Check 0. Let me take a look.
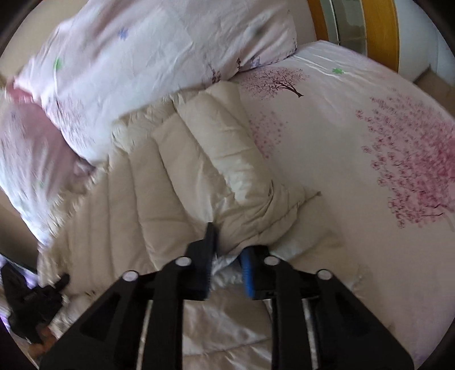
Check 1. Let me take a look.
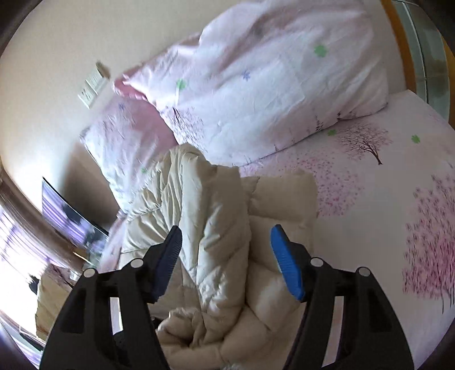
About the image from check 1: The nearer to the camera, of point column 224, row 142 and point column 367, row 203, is point column 367, row 203.
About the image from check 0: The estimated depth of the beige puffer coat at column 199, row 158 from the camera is 0.141 metres.
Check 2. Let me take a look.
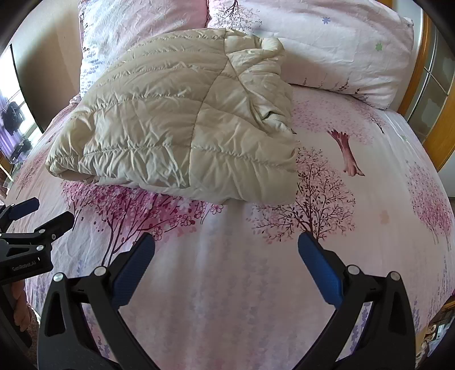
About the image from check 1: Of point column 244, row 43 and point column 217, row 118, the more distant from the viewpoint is point column 217, row 118.
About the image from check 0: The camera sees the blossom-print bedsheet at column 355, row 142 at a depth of 0.139 metres.
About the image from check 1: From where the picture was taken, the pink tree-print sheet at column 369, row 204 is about 0.187 metres away.
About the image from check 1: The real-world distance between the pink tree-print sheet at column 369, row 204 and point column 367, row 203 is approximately 0.005 metres.
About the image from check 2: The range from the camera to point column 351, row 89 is 0.263 metres.
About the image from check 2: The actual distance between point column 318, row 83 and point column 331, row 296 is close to 0.377 metres.
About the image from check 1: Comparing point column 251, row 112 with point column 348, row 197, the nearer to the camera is point column 348, row 197.
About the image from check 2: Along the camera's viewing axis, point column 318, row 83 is 0.283 metres out.
